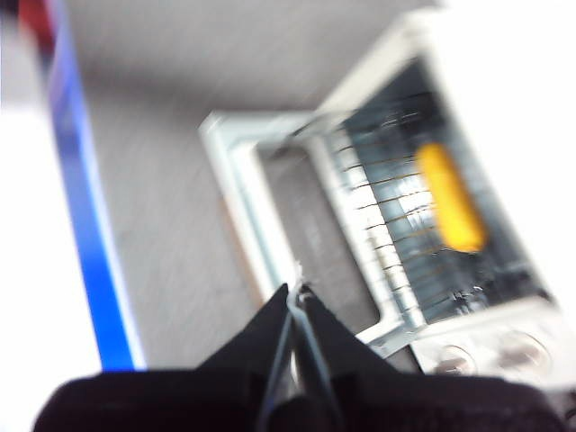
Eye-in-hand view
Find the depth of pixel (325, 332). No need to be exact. 10 cm.
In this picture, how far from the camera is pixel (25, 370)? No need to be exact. Estimated at 30 cm.
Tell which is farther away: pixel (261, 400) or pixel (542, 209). Pixel (542, 209), it's more distant.
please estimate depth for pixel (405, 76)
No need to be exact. Estimated at 43 cm.
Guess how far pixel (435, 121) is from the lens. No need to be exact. 50 cm or so.
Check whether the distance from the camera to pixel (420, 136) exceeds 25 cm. Yes.
